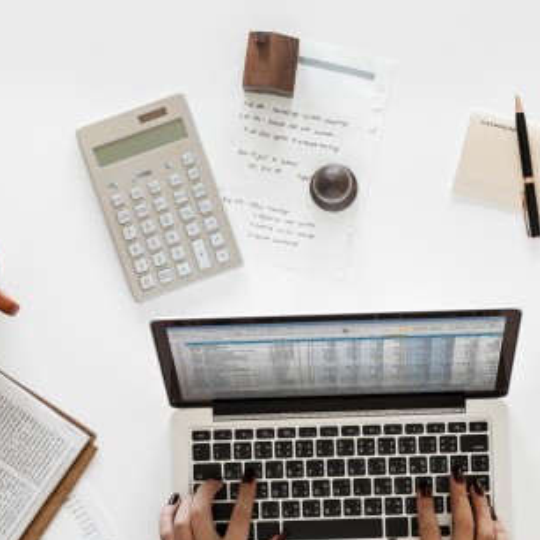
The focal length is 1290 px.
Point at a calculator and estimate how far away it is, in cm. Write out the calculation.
Pixel: (159, 197)
Edge pixels: (129, 111), (189, 284)
Span in the image = √((189 − 129)² + (284 − 111)²) = 183 px
Physical span ≈ 16.9 cm
Distance = focal length × physical span ÷ span in the image = 1290 × 16.9 ÷ 183 = 119.1 cm
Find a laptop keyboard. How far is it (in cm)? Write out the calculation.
Pixel: (340, 474)
Edge pixels: (196, 481), (488, 467)
Span in the image = √((488 − 196)² + (481 − 467)²) = 292 px
Physical span ≈ 27.0 cm
Distance = focal length × physical span ÷ span in the image = 1290 × 27.0 ÷ 292 = 119.3 cm
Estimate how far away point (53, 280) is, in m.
1.201
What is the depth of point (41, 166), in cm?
119.9
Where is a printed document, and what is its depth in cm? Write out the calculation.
Pixel: (299, 152)
Edge pixels: (268, 259), (345, 50)
Span in the image = √((345 − 268)² + (259 − 50)²) = 223 px
Physical span ≈ 20.9 cm
Distance = focal length × physical span ÷ span in the image = 1290 × 20.9 ÷ 223 = 120.9 cm
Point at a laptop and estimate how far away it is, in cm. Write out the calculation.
Pixel: (342, 444)
Edge pixels: (173, 468), (507, 423)
Span in the image = √((507 − 173)² + (468 − 423)²) = 337 px
Physical span ≈ 31.1 cm
Distance = focal length × physical span ÷ span in the image = 1290 × 31.1 ÷ 337 = 119.0 cm
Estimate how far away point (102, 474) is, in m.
1.210
